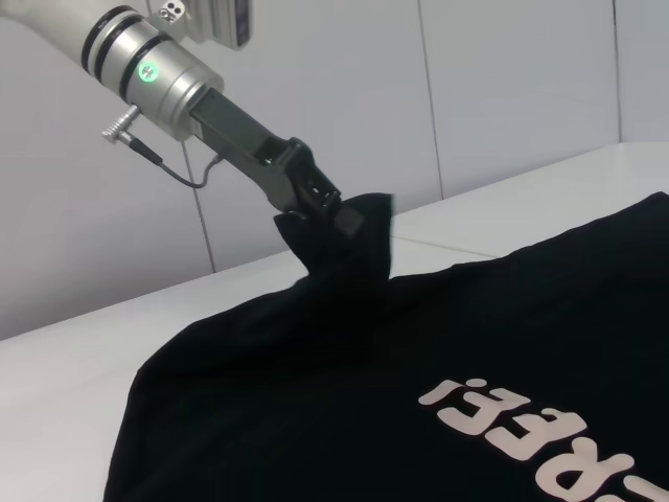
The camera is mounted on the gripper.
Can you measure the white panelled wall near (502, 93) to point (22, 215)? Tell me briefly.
Somewhere around 75.1 cm.
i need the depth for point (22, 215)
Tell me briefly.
That's 79.1 cm.
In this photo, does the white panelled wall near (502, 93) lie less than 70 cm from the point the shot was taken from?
No
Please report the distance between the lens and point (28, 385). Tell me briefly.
Roughly 57.7 cm from the viewpoint.
